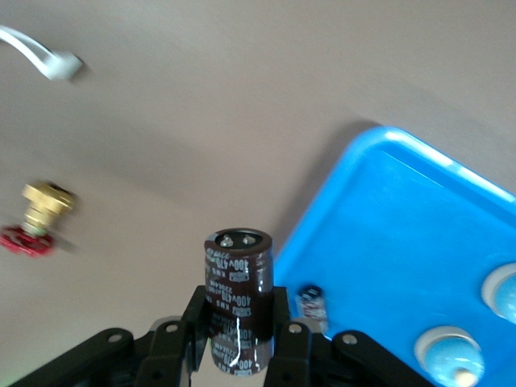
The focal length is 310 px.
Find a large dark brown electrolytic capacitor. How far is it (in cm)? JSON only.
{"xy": [237, 278], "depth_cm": 13.0}
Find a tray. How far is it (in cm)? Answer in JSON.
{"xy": [403, 218], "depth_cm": 31.9}
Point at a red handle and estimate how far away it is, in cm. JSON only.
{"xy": [32, 243], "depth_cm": 33.0}
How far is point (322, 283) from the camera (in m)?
0.346
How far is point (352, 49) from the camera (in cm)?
27.9
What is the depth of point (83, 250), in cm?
36.1
